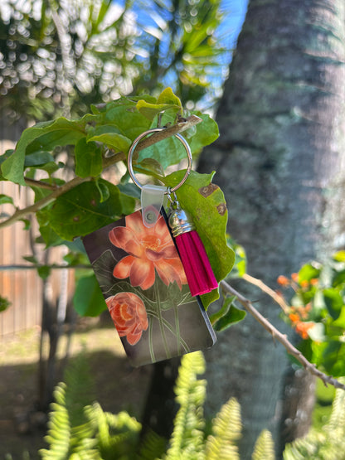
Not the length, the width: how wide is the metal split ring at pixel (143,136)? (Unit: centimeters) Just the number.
3.1

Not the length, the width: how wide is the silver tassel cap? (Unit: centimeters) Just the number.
1.1

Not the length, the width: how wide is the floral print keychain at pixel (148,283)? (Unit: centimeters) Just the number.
4.1

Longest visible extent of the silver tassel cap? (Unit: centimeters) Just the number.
1.5

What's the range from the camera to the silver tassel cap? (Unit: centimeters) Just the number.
25.2

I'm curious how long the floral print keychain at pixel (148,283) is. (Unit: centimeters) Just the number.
10.8

